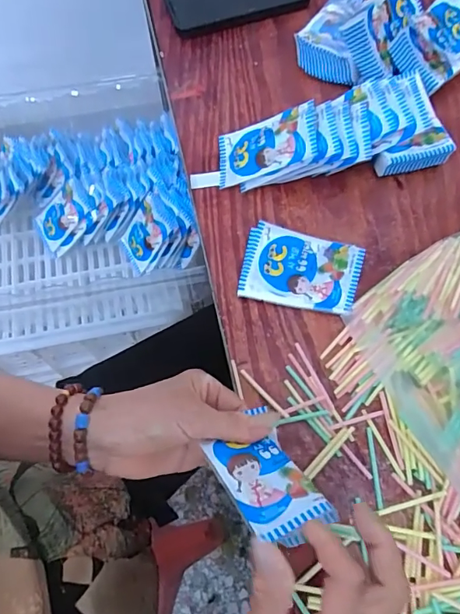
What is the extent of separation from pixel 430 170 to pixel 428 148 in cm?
2.5

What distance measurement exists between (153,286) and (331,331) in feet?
1.064

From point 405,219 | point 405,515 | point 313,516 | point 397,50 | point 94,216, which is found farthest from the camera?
point 94,216

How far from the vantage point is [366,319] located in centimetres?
41.1

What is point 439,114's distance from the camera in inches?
19.96

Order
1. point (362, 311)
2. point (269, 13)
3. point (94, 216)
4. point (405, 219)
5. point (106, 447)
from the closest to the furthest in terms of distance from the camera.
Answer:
point (106, 447), point (362, 311), point (405, 219), point (269, 13), point (94, 216)

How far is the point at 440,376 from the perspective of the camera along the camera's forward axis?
1.210 ft

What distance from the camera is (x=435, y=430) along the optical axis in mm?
359

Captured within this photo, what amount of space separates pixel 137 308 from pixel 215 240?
247mm

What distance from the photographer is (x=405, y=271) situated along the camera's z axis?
0.410 meters

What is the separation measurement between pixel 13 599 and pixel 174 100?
49.0 cm

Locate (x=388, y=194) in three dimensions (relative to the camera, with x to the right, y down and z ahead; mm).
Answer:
(159, -113, 480)

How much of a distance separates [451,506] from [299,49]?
48.0 centimetres

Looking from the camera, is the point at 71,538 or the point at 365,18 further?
the point at 365,18

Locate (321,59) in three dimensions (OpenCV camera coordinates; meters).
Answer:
(0.100, -0.270, 0.532)

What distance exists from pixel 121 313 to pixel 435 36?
0.498 m

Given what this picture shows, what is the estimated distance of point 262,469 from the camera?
0.945 feet

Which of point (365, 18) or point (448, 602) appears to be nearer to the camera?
point (448, 602)

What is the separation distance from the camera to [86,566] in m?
0.363

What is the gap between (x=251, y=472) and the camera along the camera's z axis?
287 mm

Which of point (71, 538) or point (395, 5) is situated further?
point (395, 5)

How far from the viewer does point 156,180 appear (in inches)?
26.31

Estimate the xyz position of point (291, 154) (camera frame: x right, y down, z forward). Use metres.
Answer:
(0.058, -0.144, 0.456)
